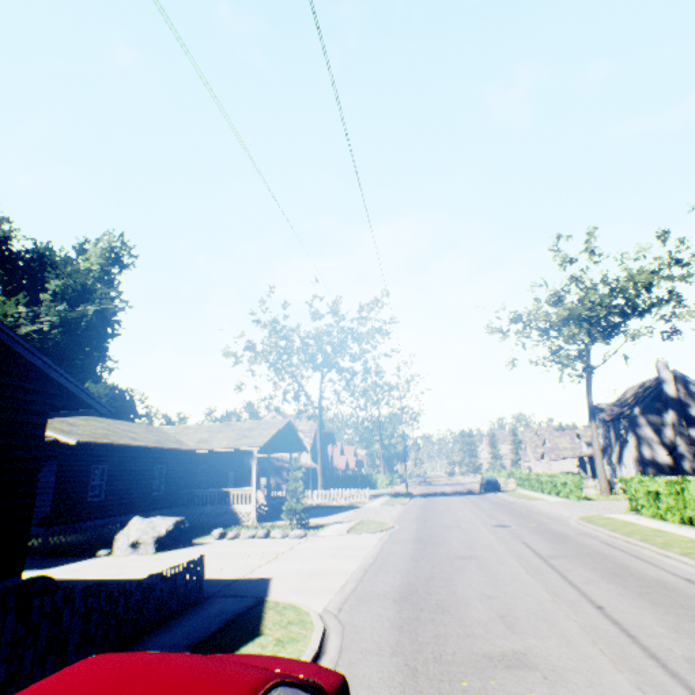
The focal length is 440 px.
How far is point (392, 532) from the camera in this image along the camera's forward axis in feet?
66.9

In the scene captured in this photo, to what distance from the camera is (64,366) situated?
126ft

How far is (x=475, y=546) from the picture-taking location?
634 inches

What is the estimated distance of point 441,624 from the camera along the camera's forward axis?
8.25 m

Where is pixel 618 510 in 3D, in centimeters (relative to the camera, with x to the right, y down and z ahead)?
(1558, 939, 2545)

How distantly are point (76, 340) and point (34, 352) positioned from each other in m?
35.5

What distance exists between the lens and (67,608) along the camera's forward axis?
6561 millimetres

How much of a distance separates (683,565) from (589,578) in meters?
3.33

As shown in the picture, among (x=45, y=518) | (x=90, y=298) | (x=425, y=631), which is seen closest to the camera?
(x=425, y=631)

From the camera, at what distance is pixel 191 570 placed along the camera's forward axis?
9.93m

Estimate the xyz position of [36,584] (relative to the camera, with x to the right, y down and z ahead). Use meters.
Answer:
(-7.88, 5.98, 11.22)

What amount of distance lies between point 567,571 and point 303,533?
1149 cm

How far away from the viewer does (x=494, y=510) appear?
28.2m

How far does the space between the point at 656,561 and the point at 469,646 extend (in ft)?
29.1

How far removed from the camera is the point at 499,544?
1621 centimetres

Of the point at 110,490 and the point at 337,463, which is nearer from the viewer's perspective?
the point at 110,490

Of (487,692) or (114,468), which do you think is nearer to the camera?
(487,692)

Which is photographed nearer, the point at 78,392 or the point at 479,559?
the point at 78,392

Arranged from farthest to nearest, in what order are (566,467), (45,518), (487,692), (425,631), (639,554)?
(566,467), (45,518), (639,554), (425,631), (487,692)

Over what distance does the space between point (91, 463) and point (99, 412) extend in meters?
12.3

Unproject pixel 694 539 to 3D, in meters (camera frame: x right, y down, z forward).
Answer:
(11.84, 6.54, 15.13)

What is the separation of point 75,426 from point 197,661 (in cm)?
2243

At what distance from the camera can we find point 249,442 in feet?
91.8
